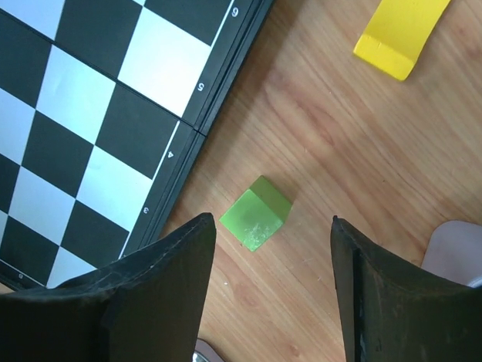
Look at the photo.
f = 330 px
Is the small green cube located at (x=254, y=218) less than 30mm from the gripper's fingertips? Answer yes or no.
yes
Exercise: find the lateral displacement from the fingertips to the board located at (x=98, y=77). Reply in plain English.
Compared with the fingertips, the board located at (x=98, y=77) sits off to the side by 96mm left.
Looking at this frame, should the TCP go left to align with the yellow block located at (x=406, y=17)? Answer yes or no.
no
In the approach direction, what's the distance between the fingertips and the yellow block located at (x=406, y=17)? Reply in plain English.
To be level with the yellow block located at (x=406, y=17), the gripper must still advance 57mm.
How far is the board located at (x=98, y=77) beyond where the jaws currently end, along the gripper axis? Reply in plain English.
Ignoring sideways offset, the board located at (x=98, y=77) is ahead of the fingertips along the approach axis by 76mm.
